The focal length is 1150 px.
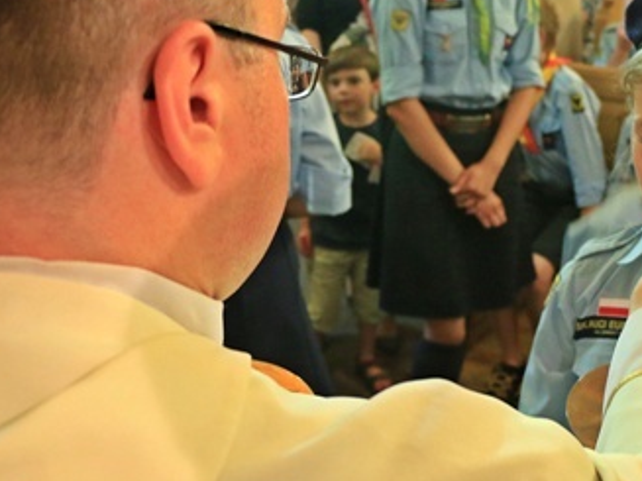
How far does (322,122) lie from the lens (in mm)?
3365

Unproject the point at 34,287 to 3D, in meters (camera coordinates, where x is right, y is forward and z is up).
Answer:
(-0.21, 0.87, -0.03)

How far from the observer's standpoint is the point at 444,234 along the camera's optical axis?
12.4 feet

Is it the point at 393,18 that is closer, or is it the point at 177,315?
the point at 177,315

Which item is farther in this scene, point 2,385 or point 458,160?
point 458,160

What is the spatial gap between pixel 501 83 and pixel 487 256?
582mm

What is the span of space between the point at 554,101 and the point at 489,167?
0.78m

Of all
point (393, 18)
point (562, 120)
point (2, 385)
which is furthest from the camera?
point (562, 120)

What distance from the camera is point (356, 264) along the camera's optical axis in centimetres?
466

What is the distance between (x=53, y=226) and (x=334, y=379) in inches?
144

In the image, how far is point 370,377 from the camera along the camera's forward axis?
4.40 meters

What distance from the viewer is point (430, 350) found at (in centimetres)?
392

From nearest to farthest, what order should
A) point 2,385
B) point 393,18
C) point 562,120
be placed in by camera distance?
point 2,385
point 393,18
point 562,120

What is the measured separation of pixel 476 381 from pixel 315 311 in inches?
29.6

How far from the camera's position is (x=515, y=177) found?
152 inches

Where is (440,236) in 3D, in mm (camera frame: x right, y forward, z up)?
(393, 3776, 13)

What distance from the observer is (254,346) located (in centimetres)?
299

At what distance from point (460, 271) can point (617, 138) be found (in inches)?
48.3

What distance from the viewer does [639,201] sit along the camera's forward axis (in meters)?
3.11

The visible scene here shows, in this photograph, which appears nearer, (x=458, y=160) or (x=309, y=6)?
(x=458, y=160)

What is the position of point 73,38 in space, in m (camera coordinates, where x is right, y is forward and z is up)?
(-0.18, 0.86, 0.15)

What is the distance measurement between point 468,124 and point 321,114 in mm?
616

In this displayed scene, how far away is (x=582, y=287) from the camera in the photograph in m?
1.97
